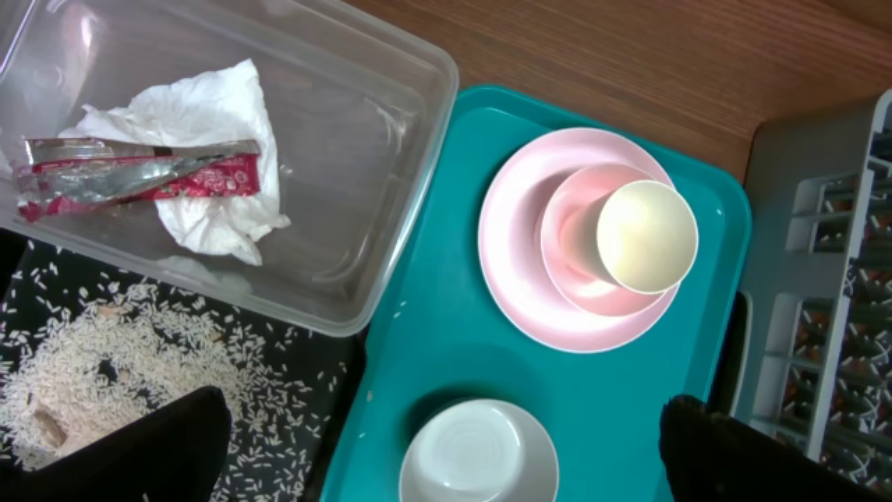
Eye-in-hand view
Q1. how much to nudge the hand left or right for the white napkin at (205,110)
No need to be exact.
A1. 7 inches to the left

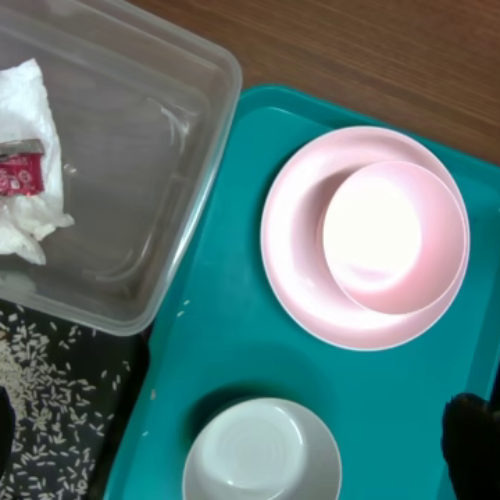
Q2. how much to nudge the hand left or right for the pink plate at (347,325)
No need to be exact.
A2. 4 inches to the right

